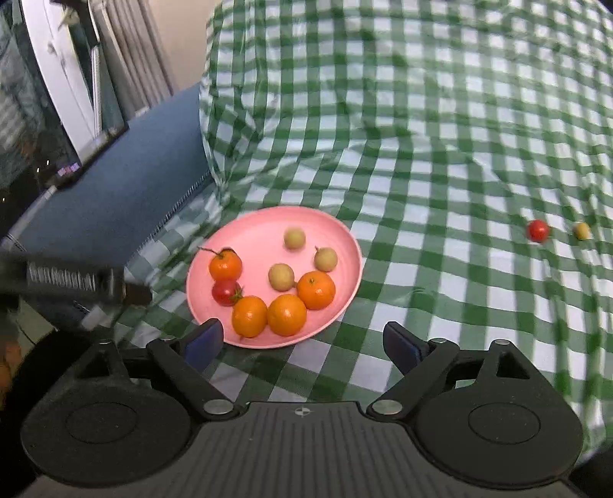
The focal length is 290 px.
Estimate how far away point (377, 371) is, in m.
0.237
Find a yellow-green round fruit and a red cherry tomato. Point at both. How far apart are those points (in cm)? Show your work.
Yellow-green round fruit: pixel (279, 274), depth ≈ 29.8 cm
Red cherry tomato: pixel (226, 293), depth ≈ 29.7 cm
Offset in the image plane ≈ 6.1 cm
Depth offset = 29.8 - 29.7 = 0.1 cm
Total distance = √(offset in the image plane² + depth offset²) = √(6.1² + 0.1²) = 6.1 cm
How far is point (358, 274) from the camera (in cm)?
28.5
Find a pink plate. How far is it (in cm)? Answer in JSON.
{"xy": [256, 236], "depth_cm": 36.8}
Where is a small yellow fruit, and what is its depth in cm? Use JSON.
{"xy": [294, 237], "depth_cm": 34.1}
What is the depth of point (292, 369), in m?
0.253
